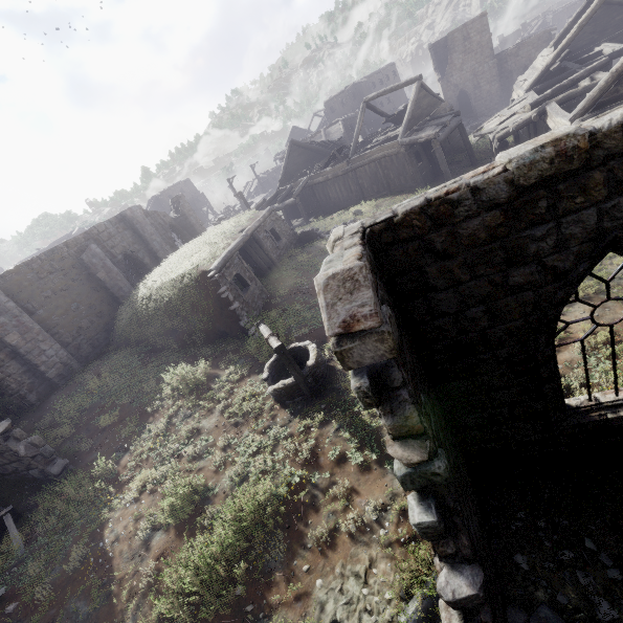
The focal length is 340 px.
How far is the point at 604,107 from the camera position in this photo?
12.6m

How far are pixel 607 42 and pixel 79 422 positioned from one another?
35.2 m

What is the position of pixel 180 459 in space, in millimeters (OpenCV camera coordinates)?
(-3604, 4069, 9360)

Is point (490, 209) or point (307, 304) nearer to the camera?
point (490, 209)

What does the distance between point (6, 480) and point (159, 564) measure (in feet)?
23.7

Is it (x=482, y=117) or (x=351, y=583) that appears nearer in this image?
(x=351, y=583)

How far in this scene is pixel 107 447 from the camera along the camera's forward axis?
1062 centimetres

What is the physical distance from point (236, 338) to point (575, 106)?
93.2 ft

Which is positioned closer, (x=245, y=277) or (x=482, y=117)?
(x=245, y=277)

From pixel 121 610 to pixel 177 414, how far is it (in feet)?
16.9

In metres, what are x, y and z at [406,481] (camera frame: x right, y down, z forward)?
(1.05, 1.85, 3.65)

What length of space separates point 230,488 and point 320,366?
3.89 meters

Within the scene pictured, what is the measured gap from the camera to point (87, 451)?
35.2 feet

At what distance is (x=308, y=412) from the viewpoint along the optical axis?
9270 mm

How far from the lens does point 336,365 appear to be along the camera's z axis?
10.3 m

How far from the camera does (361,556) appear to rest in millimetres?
5937

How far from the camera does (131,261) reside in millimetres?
20626

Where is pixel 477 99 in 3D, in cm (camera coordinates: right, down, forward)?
(1988, -2525, 3939)

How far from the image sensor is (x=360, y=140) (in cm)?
3047

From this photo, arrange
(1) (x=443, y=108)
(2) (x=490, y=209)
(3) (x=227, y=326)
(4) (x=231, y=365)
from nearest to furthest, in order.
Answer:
1. (2) (x=490, y=209)
2. (4) (x=231, y=365)
3. (3) (x=227, y=326)
4. (1) (x=443, y=108)

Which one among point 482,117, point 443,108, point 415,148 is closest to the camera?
point 415,148

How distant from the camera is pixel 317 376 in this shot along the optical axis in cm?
978

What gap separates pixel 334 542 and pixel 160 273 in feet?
43.8
